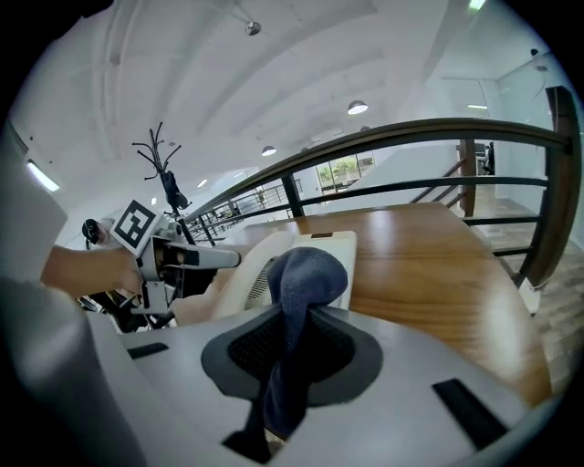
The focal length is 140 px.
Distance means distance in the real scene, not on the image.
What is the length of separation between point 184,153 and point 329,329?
5976 millimetres

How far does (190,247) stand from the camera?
16.5cm

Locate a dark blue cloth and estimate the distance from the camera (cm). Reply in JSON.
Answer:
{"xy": [306, 275], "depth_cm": 10.2}

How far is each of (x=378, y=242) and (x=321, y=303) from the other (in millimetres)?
262

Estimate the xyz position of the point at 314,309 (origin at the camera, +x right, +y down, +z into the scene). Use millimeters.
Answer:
(15, 51, 89)

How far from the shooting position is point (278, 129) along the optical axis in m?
4.707

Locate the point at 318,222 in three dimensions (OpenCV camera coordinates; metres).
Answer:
(0.100, -0.056, 0.524)

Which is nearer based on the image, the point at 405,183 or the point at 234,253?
the point at 234,253

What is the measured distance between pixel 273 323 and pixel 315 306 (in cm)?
3.2

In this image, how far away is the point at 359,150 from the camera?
47.6cm

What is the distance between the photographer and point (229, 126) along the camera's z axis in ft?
12.158

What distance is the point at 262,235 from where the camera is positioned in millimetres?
603

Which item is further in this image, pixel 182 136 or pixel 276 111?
pixel 276 111

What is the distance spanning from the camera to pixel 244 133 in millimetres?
4389

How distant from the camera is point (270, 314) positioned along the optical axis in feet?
0.274

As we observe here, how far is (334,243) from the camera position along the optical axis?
0.696 feet

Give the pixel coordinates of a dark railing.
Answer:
(411, 138)

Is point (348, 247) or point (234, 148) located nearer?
point (348, 247)

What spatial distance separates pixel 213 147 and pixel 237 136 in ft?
3.267
